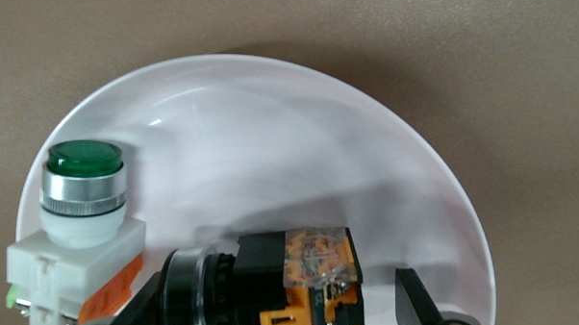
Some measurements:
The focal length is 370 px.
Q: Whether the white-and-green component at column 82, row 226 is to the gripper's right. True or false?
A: False
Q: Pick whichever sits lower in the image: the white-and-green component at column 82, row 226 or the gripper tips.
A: The gripper tips
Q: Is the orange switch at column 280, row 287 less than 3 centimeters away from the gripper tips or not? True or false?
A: False
